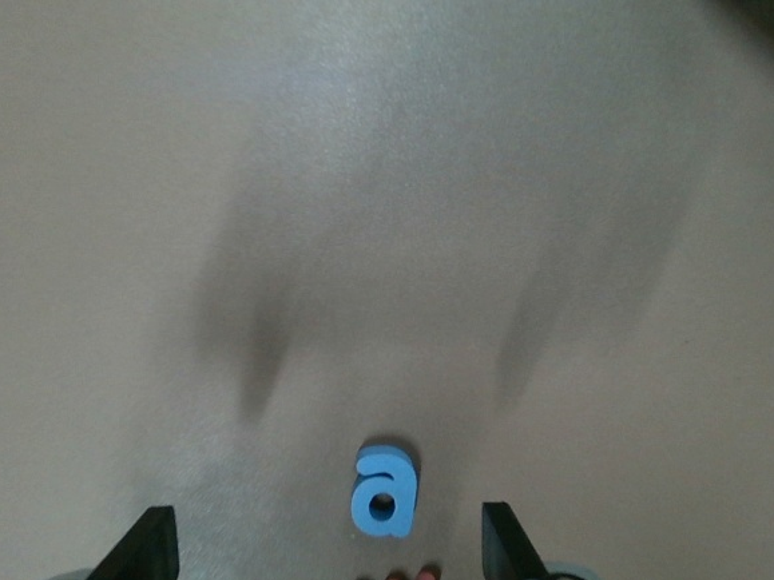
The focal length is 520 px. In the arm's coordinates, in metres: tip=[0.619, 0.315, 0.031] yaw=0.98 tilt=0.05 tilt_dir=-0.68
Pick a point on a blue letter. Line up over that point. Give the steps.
Blue letter: pixel (387, 481)
Where the gripper would land: (336, 465)
Offset right in the picture ≈ 0.019 m
Offset up in the picture ≈ -0.004 m
Picture right, in the arm's axes = (cos(yaw), sin(yaw)) = (cos(0.98), sin(0.98)) = (0.557, 0.830)
Picture up, in the arm's axes = (-sin(yaw), cos(yaw)) = (-0.830, 0.557)
Move = offset right × picture right + offset up × picture up = 0.019 × (0.557, 0.830) + (-0.004) × (-0.830, 0.557) = (0.014, 0.014) m
Goal = tip + move = (0.619, 0.315) + (0.014, 0.014) = (0.633, 0.329) m
Distance to move = √(0.014² + 0.014²) = 0.01980 m
Lined up before moving (within 0.02 m)? 0.01980 < 0.02, so yes
